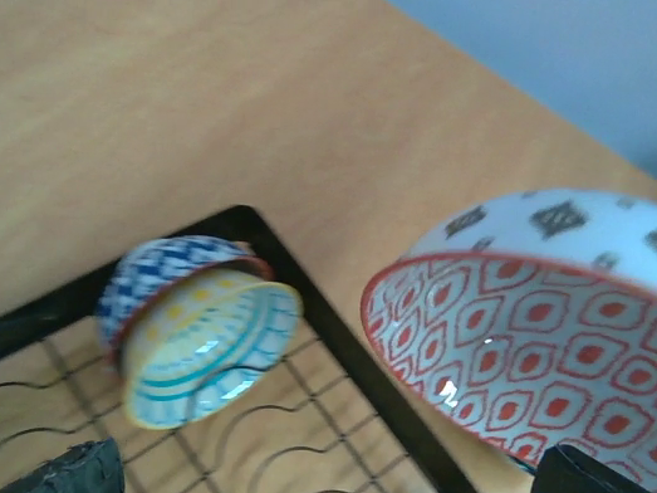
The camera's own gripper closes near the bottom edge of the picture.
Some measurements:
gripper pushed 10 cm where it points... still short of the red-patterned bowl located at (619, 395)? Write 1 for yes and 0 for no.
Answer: 0
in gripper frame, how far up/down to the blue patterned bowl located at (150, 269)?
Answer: 3.3 cm down
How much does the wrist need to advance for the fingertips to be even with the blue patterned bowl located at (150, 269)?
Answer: around 17.7 cm
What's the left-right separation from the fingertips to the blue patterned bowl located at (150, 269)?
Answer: 9.9 cm to the left
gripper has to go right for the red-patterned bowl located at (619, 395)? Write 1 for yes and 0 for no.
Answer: 1
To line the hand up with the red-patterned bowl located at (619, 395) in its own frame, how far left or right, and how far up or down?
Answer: 10.2 cm to the right; 3.4 cm down
